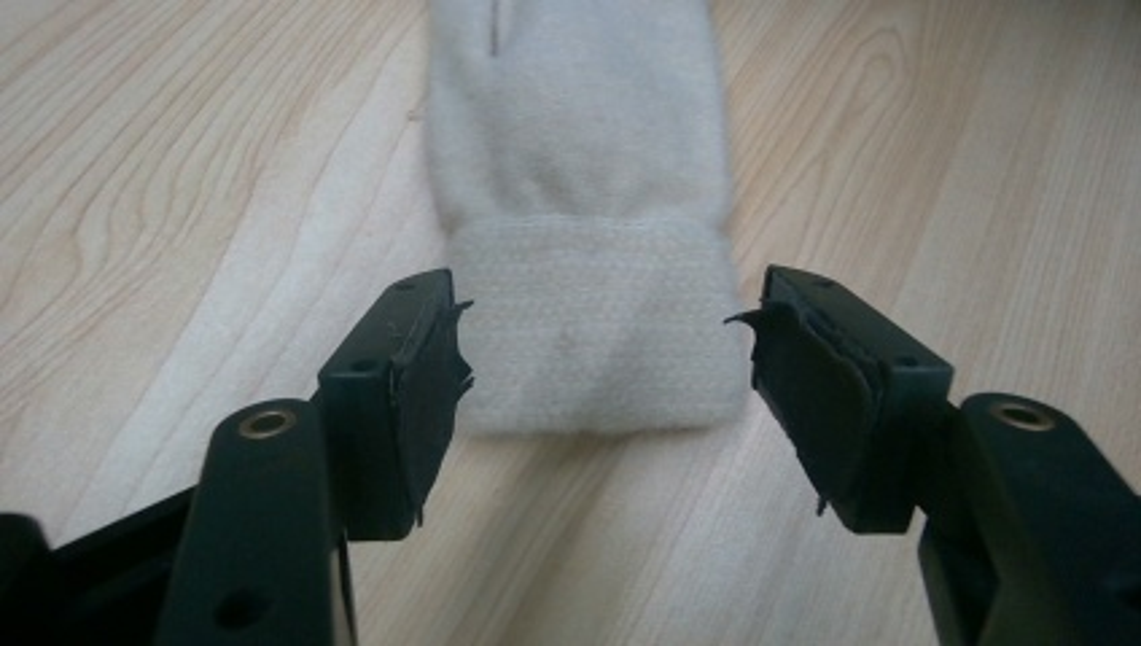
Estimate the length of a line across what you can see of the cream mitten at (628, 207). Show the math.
Real size ≈ 7.7 cm
Endpoints: (445, 225), (731, 198)
Size in the image = √((731 − 445)² + (225 − 198)²) = 287 px
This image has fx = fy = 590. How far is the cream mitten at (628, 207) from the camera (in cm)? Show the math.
Depth = focal length × real size ÷ size in the image = 590 × 7.7 ÷ 287 = 15.8 cm
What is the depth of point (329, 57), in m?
0.180
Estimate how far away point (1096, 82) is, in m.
0.213
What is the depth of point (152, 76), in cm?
17.1
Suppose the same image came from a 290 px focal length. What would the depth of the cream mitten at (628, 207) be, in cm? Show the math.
Depth = focal length × real size ÷ size in the image = 290 × 7.7 ÷ 287 = 7.8 cm
